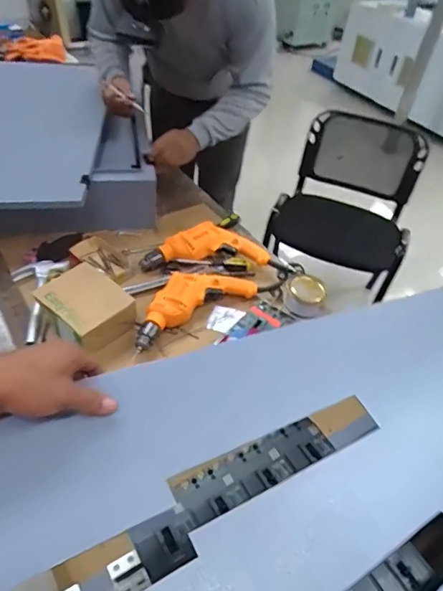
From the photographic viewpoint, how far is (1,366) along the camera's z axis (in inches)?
15.31

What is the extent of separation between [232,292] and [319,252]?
93.9 cm

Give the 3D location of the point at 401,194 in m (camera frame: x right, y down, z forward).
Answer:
(0.735, -0.415, 1.821)

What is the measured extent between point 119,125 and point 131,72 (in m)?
0.228

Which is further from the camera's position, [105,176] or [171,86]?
[171,86]

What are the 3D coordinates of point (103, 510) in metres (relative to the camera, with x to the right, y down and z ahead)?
(-0.104, 0.189, 0.392)

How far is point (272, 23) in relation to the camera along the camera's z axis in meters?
1.225

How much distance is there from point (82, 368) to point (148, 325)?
0.477m

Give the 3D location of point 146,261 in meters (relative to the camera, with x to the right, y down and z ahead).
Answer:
(-0.184, -0.084, 1.094)

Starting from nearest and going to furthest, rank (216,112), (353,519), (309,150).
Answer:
1. (353,519)
2. (216,112)
3. (309,150)

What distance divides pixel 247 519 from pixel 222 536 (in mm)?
32

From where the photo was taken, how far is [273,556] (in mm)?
430

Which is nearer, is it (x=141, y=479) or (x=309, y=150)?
(x=141, y=479)

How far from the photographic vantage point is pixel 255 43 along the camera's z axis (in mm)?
1234

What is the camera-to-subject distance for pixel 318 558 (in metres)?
0.441

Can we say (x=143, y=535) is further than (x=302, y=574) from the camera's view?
Yes

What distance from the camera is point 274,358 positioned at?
737mm

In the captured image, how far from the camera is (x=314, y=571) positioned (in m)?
0.432

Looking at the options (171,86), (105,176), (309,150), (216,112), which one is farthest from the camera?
(309,150)

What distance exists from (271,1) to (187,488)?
1.209 m

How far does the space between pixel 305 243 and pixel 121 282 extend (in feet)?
3.307

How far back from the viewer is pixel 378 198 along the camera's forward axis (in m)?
1.866

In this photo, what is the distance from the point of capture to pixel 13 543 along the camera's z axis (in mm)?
361
